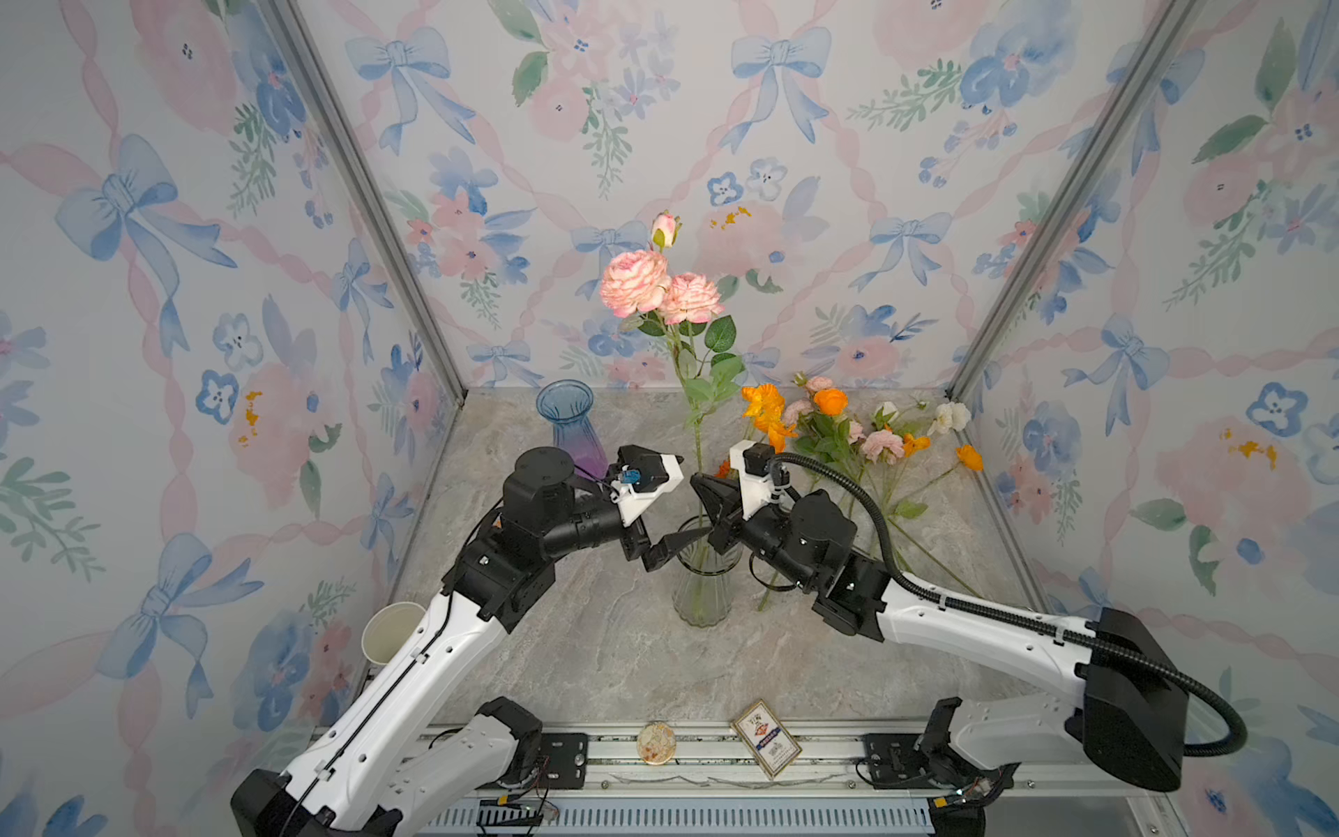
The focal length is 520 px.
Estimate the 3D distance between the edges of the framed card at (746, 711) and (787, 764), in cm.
8.7
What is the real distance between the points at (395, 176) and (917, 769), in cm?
124.4
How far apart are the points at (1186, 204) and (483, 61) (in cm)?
101.0
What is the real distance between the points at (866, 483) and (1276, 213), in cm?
65.2
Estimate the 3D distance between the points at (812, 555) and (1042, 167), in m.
0.81
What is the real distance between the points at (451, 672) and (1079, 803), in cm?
90.2
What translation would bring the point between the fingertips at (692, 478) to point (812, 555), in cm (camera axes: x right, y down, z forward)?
12.5, 7.5, -14.7
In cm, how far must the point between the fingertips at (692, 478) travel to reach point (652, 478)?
21.0
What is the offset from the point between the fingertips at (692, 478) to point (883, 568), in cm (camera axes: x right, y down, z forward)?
21.0, 9.4, -12.8
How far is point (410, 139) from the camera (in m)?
0.84
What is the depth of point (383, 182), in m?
0.89
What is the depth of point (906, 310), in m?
1.10
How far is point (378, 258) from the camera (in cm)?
95.5
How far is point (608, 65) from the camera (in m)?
0.77
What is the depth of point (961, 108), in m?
0.81
